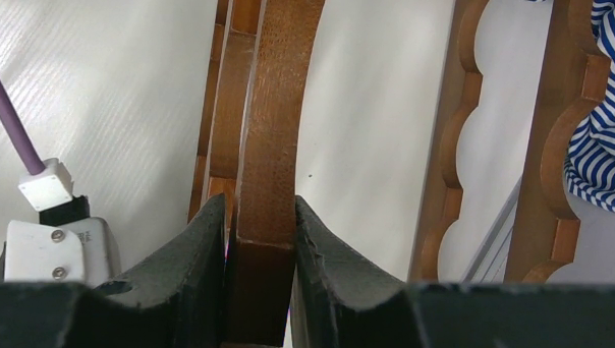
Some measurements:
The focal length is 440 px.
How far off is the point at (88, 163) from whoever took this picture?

33.0 cm.

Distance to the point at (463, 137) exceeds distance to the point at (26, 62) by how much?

11.8 cm.

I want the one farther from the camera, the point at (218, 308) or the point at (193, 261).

The point at (218, 308).

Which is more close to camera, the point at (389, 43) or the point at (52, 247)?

The point at (52, 247).

